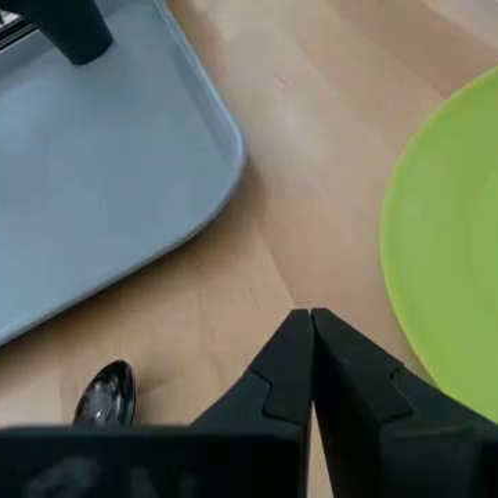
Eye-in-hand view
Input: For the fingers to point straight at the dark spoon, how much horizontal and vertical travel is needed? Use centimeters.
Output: left 9.3, down 9.4
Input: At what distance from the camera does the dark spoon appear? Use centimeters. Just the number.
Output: 21.8
